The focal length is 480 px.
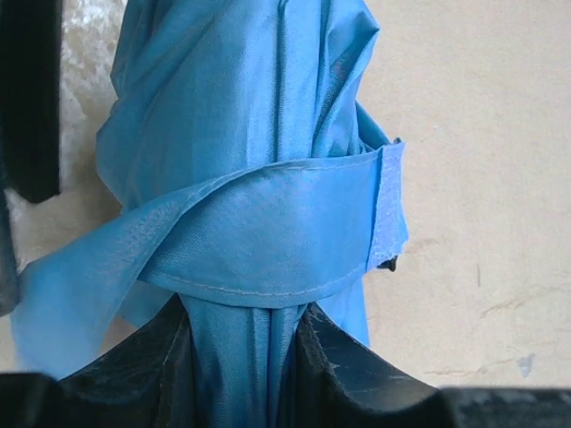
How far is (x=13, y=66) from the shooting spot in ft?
0.382

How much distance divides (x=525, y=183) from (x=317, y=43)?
29.1cm

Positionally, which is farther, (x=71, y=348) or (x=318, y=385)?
(x=71, y=348)

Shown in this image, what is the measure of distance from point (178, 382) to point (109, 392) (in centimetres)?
2.3

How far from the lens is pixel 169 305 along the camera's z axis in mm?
127

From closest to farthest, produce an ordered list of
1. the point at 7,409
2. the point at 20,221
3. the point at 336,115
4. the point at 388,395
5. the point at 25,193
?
the point at 7,409
the point at 388,395
the point at 336,115
the point at 25,193
the point at 20,221

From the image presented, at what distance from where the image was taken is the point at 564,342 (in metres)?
0.371

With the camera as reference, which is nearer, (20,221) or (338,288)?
(338,288)

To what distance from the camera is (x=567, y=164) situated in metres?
0.363

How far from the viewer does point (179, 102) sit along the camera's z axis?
98 millimetres

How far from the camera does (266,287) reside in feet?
0.316

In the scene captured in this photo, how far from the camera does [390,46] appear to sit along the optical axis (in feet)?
0.947

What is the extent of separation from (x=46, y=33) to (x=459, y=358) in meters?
0.309

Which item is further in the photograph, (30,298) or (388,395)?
(30,298)

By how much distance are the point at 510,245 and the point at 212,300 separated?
298 mm

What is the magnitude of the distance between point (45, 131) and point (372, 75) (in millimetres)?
202

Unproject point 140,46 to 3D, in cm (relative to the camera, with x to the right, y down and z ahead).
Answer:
(-3.7, -4.2, 12.0)

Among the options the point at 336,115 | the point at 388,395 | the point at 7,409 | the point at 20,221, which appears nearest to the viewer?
the point at 7,409

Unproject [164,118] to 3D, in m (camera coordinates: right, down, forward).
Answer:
(-0.026, -0.020, 0.101)

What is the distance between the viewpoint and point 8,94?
0.121 metres

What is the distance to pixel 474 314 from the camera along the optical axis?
32.9 centimetres

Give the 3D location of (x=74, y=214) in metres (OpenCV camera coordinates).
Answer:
(-0.099, 0.000, 0.215)

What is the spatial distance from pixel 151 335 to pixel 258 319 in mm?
26
